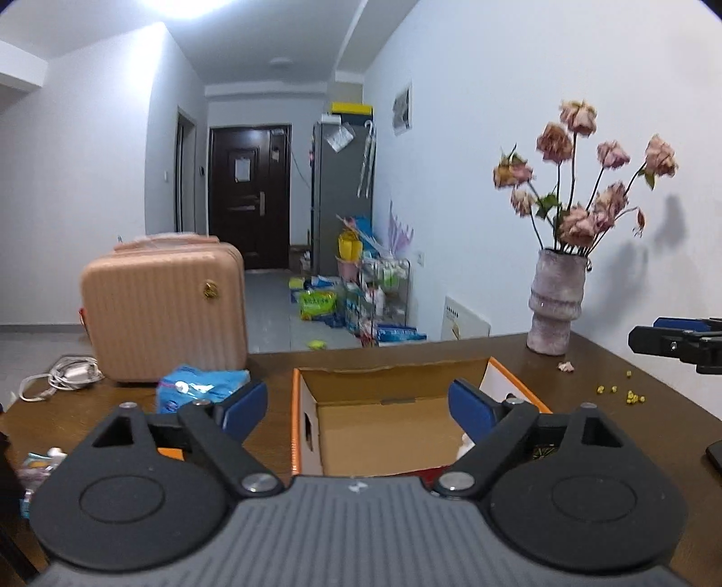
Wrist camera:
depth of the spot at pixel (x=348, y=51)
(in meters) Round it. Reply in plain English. Measured from the camera, the spot at pixel (x=348, y=51) is 2.6 m away.
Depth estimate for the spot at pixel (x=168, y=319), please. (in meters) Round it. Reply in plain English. From the lens, the spot at pixel (x=168, y=319) is about 0.5 m away.
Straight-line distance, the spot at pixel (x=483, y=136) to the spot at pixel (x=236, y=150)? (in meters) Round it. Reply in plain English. The spot at pixel (x=483, y=136) and the spot at pixel (x=236, y=150) are 3.9 m apart.
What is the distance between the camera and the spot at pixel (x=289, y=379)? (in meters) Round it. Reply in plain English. From the viewpoint of this photo, the spot at pixel (x=289, y=379) is 0.6 m away.
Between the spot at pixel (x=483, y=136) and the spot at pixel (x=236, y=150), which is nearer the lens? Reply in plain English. Between the spot at pixel (x=236, y=150) and the spot at pixel (x=483, y=136), the lens is nearest to the spot at pixel (x=483, y=136).
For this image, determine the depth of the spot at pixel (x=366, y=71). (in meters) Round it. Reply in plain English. The picture puts the spot at pixel (x=366, y=71) at a depth of 3.0 m.
